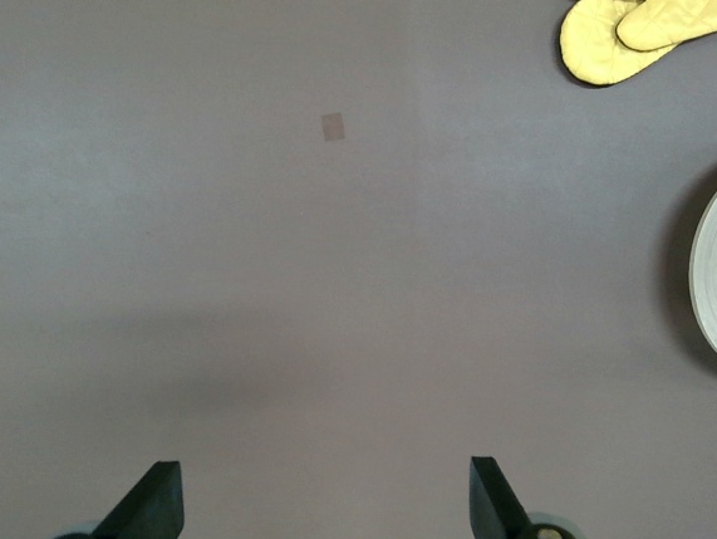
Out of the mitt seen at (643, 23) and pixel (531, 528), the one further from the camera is the mitt seen at (643, 23).
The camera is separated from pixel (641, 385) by 59 cm.
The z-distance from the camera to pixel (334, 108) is 56 cm.
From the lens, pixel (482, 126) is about 56 cm away.
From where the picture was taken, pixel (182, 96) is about 56 cm away.
